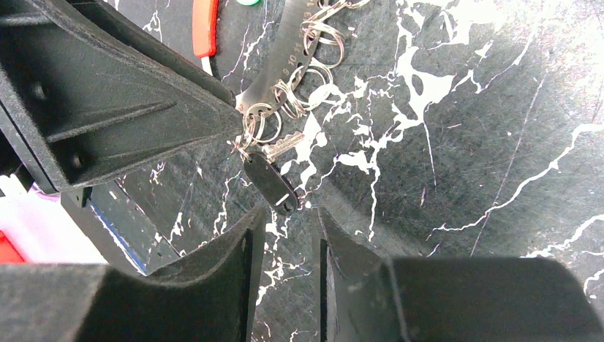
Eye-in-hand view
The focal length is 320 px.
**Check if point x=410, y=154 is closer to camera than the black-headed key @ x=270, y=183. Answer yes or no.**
yes

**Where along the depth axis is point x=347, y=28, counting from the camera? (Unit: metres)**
0.158 m

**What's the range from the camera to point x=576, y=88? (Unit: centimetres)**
11.8 cm

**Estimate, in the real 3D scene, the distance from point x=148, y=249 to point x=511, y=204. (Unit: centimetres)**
32.4 cm

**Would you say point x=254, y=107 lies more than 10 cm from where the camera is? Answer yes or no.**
yes

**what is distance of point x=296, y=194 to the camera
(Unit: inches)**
8.0 in

